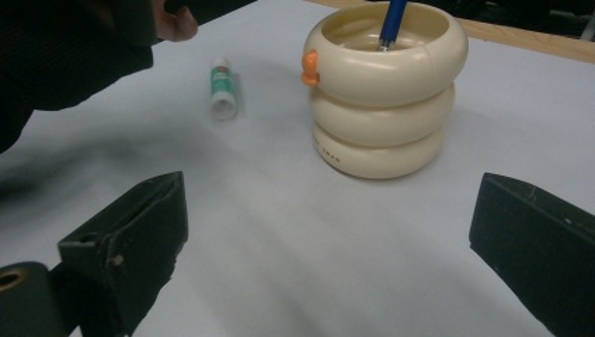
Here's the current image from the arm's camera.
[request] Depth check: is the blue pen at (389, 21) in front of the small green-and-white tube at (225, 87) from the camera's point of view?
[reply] Yes
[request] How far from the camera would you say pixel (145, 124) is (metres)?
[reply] It's 0.326 m away.
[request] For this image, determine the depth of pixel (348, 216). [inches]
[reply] Around 8.3 in.
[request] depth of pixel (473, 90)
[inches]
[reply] The depth is 11.5 in.
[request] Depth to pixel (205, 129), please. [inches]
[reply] 12.0 in from the camera.
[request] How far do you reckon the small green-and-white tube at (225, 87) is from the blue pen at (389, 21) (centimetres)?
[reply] About 17.3 cm, straight-line.
